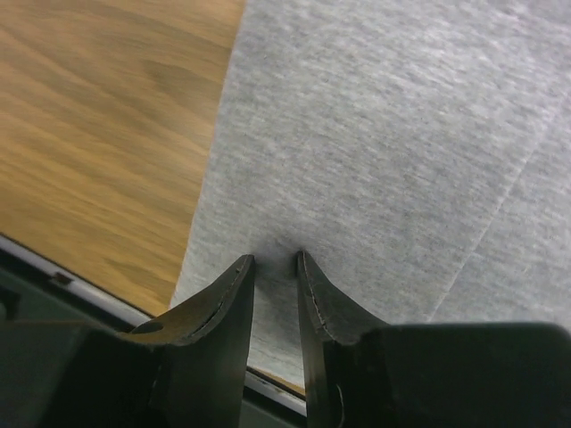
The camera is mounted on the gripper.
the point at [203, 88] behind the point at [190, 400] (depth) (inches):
3.0
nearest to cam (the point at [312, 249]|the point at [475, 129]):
point at [475, 129]
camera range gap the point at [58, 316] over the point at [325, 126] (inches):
2.5
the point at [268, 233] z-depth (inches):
5.8
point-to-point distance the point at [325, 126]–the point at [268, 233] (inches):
1.9
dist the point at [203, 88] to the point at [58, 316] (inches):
5.9
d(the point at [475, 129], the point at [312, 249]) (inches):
2.9
